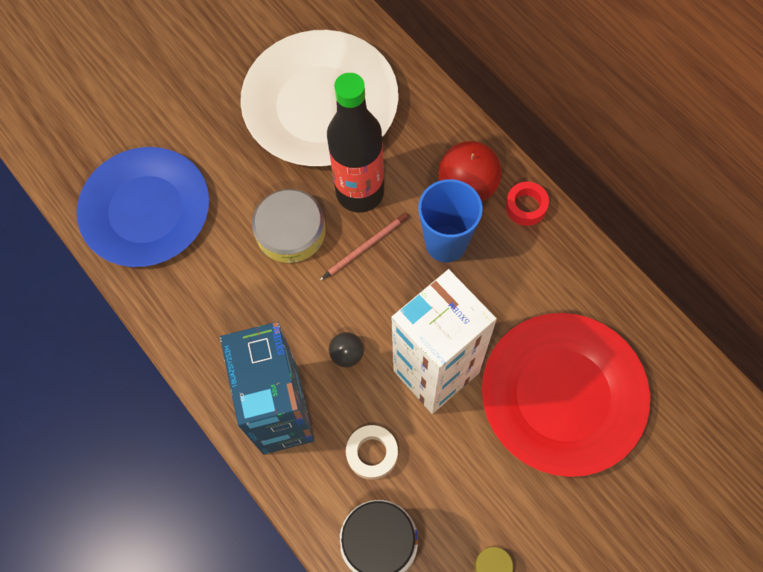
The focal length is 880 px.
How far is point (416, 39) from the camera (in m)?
1.527
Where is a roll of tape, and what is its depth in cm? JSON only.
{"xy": [364, 436], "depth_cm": 96.3}
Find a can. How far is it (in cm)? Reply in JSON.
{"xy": [289, 226], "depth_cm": 103.5}
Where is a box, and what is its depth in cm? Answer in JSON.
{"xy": [266, 388], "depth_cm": 83.6}
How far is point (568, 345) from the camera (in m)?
1.007
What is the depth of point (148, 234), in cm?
106.9
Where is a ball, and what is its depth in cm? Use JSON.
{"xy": [346, 349], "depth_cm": 97.7}
